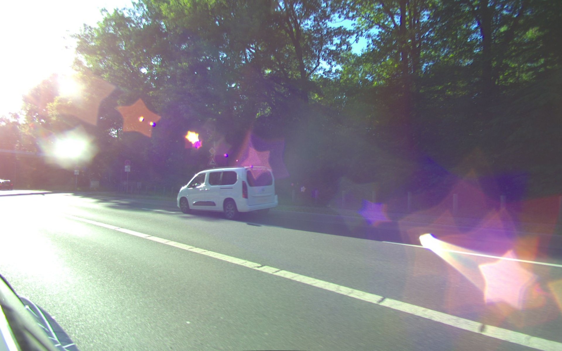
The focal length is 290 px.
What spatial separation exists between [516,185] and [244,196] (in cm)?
1187

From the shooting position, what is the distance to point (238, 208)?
32.4ft

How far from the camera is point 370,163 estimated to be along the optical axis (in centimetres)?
1600

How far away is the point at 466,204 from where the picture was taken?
43.6ft

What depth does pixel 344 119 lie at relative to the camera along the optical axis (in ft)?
139

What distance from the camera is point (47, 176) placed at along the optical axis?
56.1 meters

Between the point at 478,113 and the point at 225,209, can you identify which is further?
the point at 478,113

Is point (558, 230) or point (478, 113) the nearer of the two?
point (558, 230)

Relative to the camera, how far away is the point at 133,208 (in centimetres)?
1530

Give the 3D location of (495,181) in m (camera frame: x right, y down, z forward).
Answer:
(9.86, 0.32, 13.15)

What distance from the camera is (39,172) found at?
58982 mm

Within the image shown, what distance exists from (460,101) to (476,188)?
400 centimetres

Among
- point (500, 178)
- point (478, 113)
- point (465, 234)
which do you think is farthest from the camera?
point (478, 113)

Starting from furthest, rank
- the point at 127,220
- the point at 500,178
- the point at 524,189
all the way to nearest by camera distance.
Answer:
the point at 524,189 > the point at 500,178 > the point at 127,220

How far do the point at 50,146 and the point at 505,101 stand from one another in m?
68.9

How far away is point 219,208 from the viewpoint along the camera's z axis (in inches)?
411

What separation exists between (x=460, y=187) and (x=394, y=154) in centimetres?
346

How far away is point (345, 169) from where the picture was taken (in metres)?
17.5

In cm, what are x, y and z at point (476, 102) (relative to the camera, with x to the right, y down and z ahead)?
(957, -333, 1394)

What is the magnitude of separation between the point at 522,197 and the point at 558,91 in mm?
4143

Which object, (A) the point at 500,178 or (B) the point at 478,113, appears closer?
(A) the point at 500,178

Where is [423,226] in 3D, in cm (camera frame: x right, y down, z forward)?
(410, 140, 816)

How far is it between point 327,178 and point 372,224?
9.85 meters
